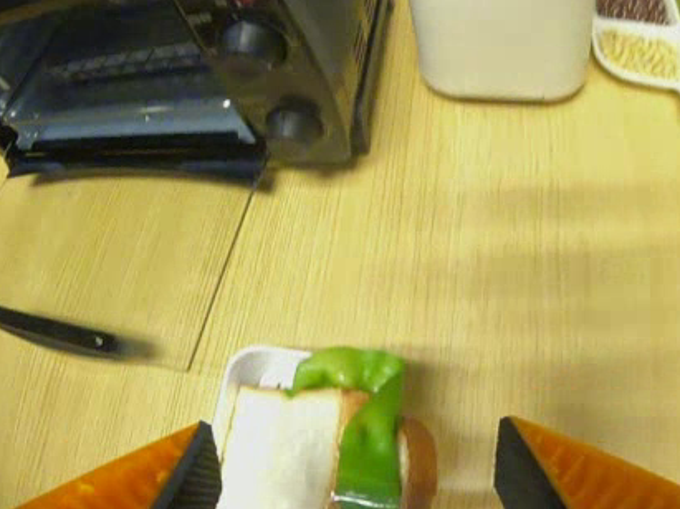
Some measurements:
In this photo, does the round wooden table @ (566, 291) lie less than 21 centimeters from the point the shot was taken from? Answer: No.
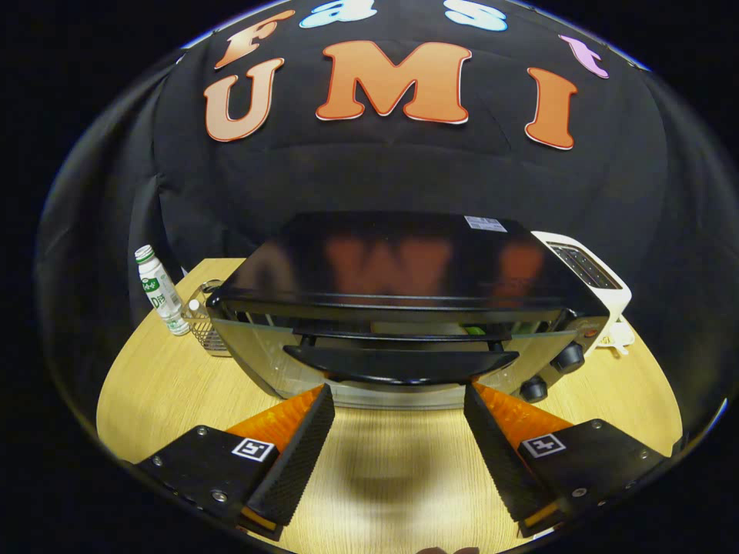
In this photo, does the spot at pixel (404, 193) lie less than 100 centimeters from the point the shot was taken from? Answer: Yes.
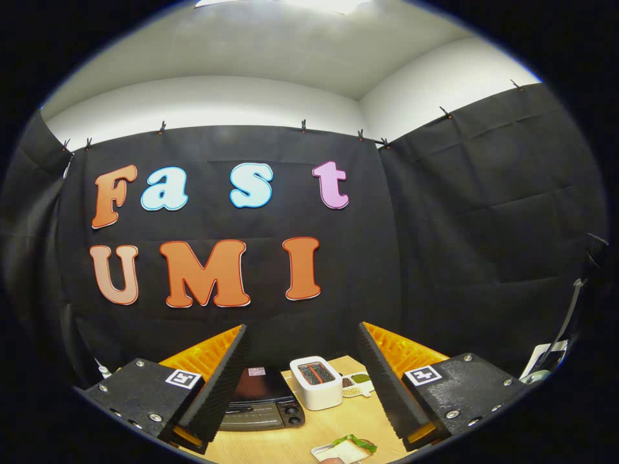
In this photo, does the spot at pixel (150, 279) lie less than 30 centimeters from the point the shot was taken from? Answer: No.
